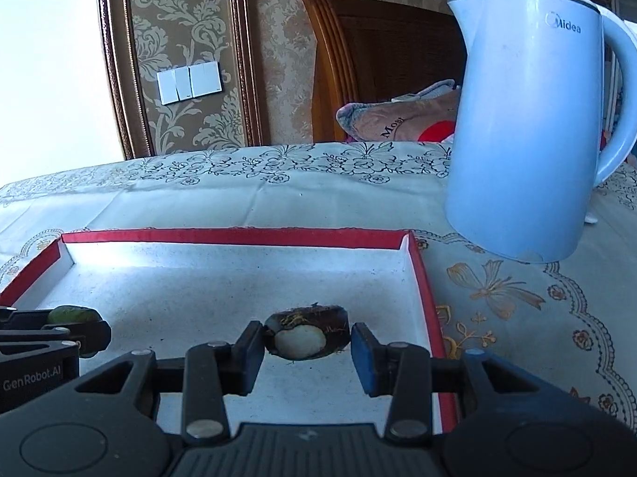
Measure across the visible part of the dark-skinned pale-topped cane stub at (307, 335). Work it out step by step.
Actual size ≈ 2.2 cm
Opposite edges: (301, 307), (312, 359)
Size in the image = sqrt((312 - 301)^2 + (359 - 307)^2) = 53 px
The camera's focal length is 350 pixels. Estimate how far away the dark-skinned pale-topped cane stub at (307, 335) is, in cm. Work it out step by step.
Depth = focal length * actual size / size in the image = 350 * 2.2 / 53 = 14.5 cm
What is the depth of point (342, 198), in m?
0.366
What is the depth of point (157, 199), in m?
0.406
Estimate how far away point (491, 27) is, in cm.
20.5
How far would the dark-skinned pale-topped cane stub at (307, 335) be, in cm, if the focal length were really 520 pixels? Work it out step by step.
Depth = focal length * actual size / size in the image = 520 * 2.2 / 53 = 21.6 cm
